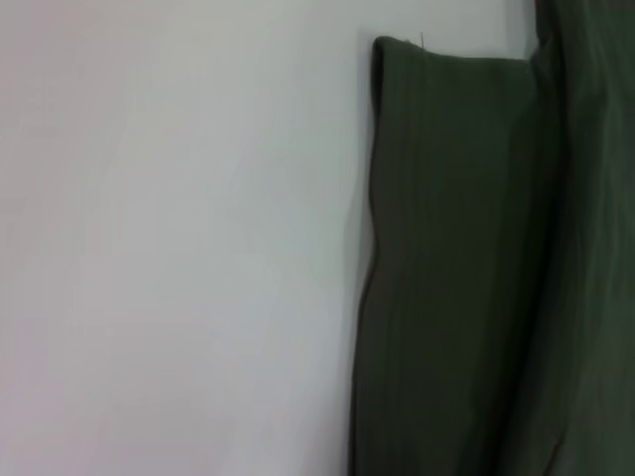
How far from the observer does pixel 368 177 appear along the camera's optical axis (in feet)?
0.709

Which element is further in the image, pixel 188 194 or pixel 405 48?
pixel 405 48

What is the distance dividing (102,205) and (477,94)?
0.162 metres

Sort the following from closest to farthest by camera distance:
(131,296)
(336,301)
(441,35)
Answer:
1. (131,296)
2. (336,301)
3. (441,35)

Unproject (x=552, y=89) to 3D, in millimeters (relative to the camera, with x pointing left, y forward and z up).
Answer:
(-107, 270, 68)

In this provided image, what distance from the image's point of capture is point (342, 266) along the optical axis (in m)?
0.203

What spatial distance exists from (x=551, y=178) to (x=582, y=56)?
0.201 feet

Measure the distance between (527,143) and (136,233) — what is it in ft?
0.565

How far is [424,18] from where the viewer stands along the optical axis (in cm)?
24.2

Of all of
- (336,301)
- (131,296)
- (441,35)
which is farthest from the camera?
(441,35)

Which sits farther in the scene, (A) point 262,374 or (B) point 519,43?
(B) point 519,43

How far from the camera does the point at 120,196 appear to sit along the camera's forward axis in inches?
6.51

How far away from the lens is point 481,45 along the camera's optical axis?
25.9cm

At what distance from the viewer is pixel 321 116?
207mm

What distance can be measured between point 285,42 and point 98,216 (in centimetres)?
8.8

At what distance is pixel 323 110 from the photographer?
208 mm

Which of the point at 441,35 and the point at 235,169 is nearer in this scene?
the point at 235,169

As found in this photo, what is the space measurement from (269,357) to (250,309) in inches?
0.61

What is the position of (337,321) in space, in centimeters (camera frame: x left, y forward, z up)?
(-0.9, 19.8, -2.6)

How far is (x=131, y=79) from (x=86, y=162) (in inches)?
1.11

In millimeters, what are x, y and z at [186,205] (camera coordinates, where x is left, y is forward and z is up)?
(36, 175, 10)

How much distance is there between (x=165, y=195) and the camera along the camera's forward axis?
0.172 meters

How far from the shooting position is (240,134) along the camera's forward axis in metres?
0.189
